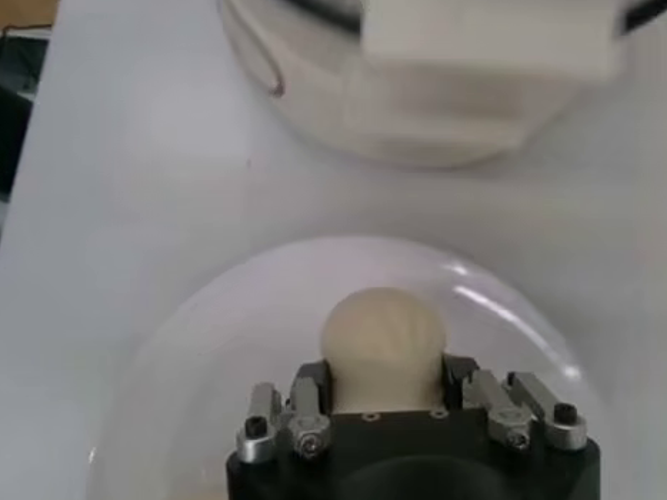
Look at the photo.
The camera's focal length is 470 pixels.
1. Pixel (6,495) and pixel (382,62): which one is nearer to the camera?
pixel (382,62)
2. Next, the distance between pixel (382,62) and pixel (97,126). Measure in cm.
26.8
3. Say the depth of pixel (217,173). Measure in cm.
33.9
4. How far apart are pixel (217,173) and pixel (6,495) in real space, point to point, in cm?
23.7
